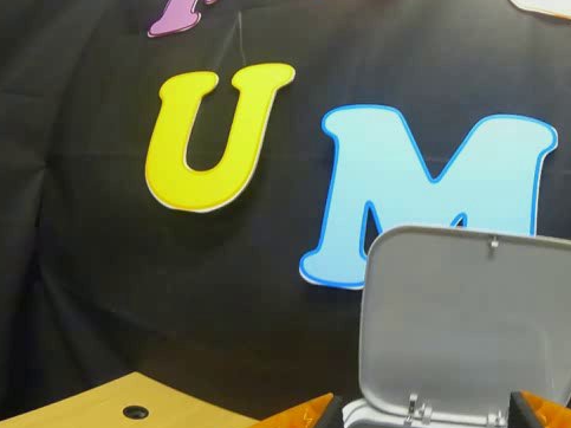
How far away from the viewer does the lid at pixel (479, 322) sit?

Maybe 23.8 centimeters.

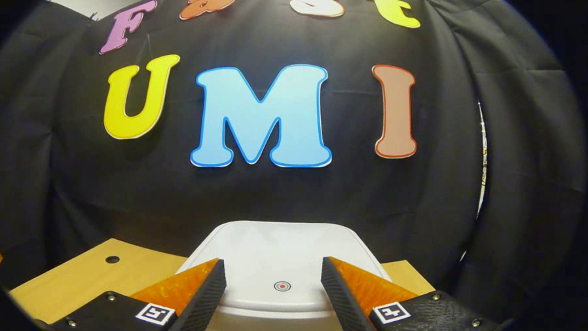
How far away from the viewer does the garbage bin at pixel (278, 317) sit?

Maybe 10.9 centimeters.

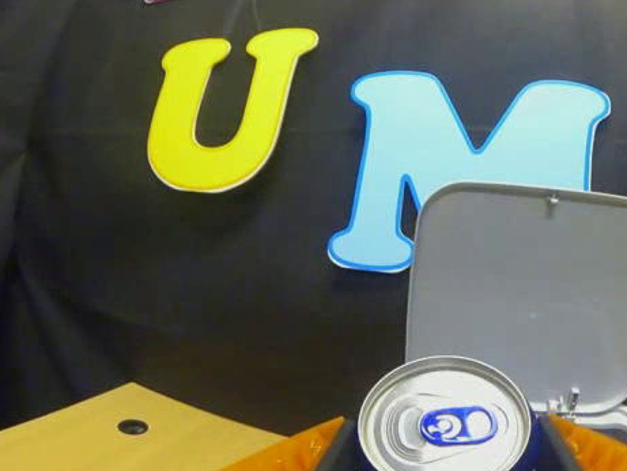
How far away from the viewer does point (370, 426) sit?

Maybe 13.6 centimeters.

